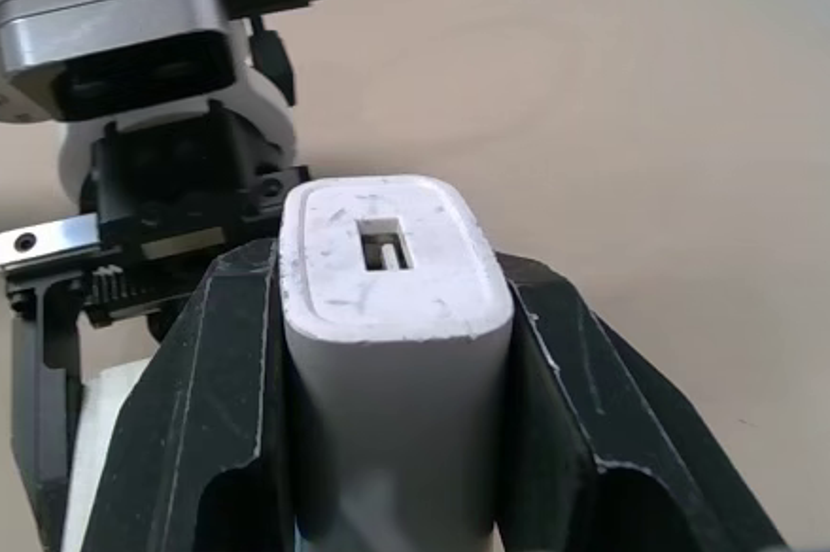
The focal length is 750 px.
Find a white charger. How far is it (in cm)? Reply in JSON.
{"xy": [396, 301], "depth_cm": 7.1}
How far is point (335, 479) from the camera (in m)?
0.073
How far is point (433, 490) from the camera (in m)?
0.074
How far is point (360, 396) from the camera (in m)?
0.069
